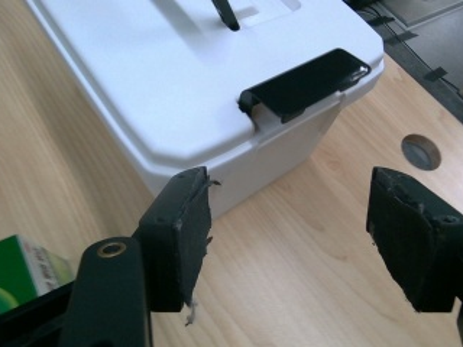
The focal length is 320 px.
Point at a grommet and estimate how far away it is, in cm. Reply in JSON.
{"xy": [420, 151], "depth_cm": 36.1}
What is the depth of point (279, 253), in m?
0.28
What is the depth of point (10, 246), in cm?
17.7
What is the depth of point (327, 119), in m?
0.23
